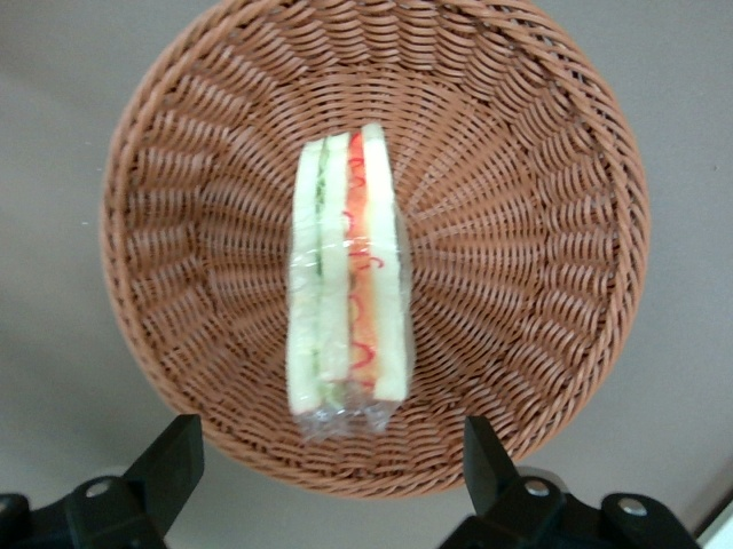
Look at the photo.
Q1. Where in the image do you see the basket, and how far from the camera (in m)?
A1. (550,229), 0.27 meters

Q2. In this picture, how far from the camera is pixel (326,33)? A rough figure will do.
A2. 0.23 meters

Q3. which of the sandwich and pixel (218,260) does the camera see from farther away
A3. Pixel (218,260)

